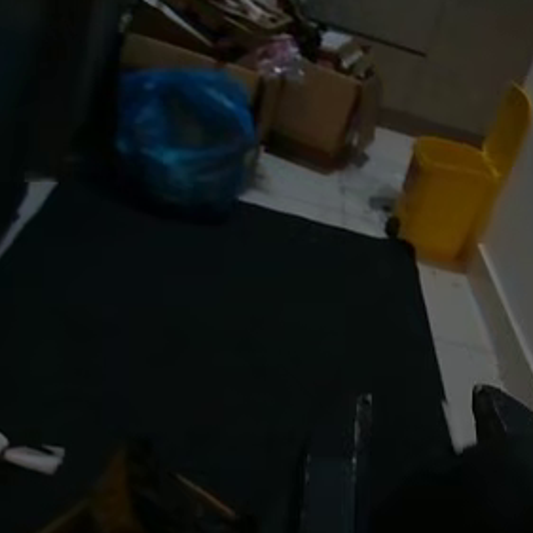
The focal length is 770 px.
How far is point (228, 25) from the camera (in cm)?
181.3
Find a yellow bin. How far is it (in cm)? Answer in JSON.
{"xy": [458, 217], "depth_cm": 185.6}
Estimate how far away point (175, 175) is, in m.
1.660
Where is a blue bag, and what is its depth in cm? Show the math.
Location: (186, 139)
Edges: (116, 140), (255, 140)
Apparent span = 255 - 116 = 139 px
Physical span ≈ 30.2 cm
Distance from the camera = focal length × physical span / apparent span = 770 × 30.2 / 139 = 167.3 cm
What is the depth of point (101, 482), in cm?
77.5
